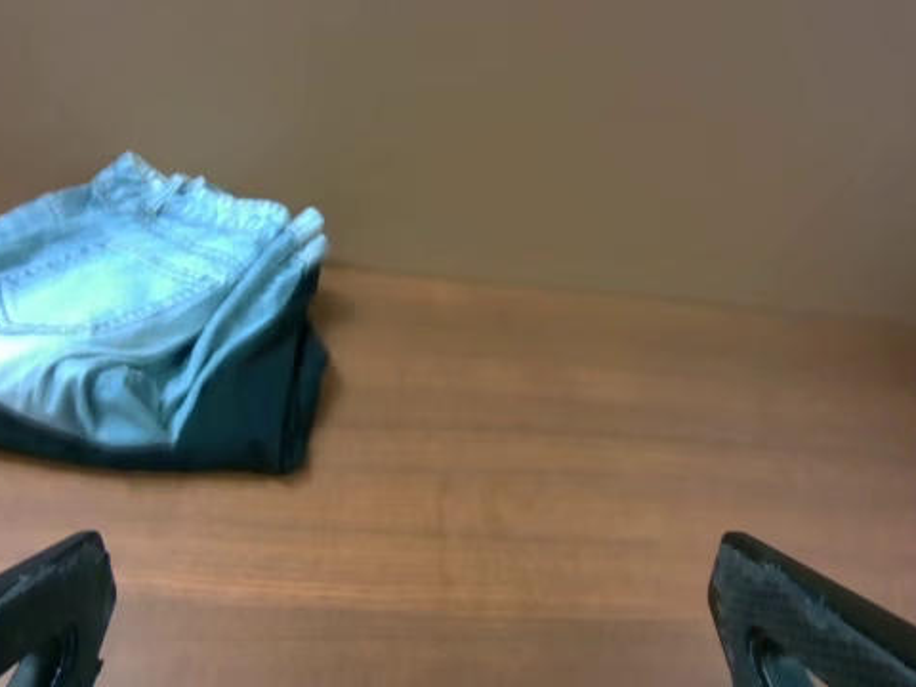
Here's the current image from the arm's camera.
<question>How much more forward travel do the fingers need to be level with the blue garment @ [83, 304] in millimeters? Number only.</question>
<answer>322</answer>
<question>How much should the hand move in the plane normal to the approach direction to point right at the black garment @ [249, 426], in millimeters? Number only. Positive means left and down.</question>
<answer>(106, 146)</answer>
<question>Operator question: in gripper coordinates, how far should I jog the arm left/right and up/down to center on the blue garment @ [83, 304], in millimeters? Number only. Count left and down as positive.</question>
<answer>(230, 89)</answer>
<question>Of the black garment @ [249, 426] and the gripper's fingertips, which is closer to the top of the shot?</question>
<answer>the black garment @ [249, 426]</answer>
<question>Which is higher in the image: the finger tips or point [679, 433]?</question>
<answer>point [679, 433]</answer>
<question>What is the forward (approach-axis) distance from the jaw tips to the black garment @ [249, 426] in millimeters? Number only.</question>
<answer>257</answer>
